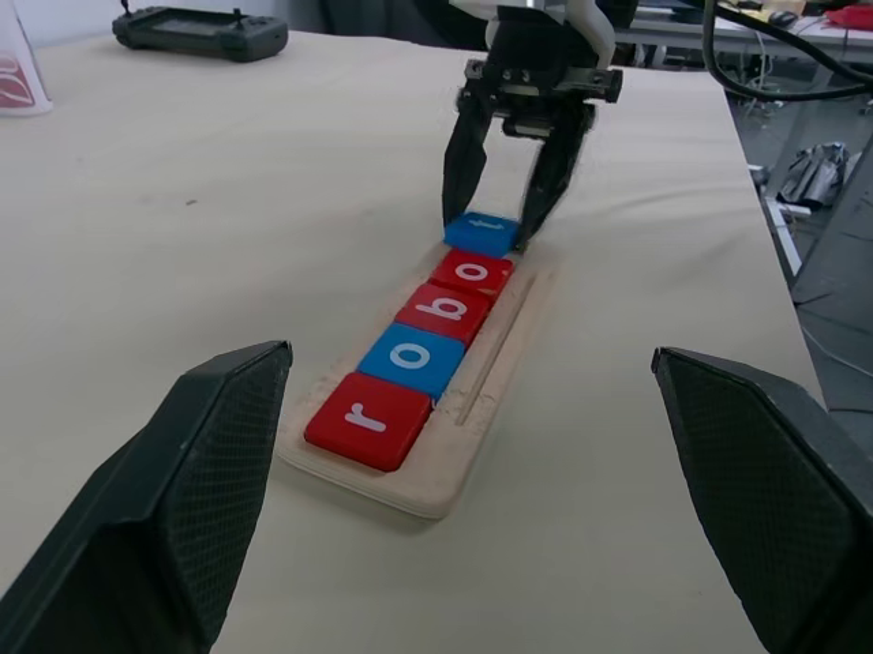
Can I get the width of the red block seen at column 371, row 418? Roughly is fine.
35 millimetres
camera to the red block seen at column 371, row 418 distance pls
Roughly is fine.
183 millimetres
